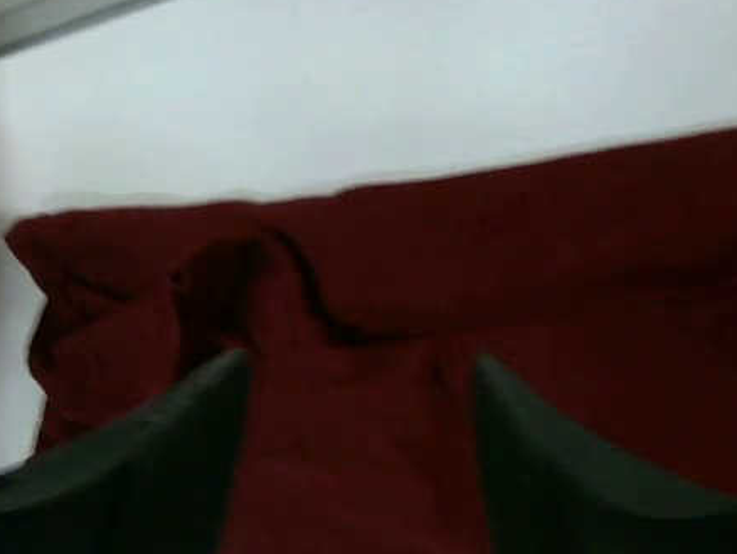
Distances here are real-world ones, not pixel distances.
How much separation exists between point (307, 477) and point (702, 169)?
0.219 m

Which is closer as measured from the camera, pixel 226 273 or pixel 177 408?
pixel 177 408

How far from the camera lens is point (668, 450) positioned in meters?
0.229

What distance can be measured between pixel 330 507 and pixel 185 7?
284mm

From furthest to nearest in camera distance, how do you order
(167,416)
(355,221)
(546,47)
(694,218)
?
(355,221) > (546,47) > (694,218) > (167,416)

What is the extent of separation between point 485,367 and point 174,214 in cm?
27.2

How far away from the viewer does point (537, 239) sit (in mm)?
259

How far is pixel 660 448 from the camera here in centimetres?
23.0

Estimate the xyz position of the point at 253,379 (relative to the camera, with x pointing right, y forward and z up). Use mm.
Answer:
(-58, 335, -52)

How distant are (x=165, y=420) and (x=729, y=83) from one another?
0.223 m

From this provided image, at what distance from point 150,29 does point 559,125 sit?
259 mm

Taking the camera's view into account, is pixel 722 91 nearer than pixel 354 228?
Yes

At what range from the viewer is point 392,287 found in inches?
11.55

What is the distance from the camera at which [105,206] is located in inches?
16.47

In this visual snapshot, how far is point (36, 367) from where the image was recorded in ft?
1.319

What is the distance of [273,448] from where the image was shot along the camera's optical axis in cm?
32.9

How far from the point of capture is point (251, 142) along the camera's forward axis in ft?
1.154

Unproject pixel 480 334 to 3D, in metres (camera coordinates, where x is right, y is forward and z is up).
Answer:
(0.045, 0.267, -0.023)

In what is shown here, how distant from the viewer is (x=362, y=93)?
1.028ft

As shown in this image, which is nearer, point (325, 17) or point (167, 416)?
point (167, 416)

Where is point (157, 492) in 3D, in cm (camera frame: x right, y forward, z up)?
(-3.0, 9.3, -3.0)

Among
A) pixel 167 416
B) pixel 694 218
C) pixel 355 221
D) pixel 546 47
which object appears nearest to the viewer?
pixel 167 416

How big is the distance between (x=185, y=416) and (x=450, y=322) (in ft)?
0.604
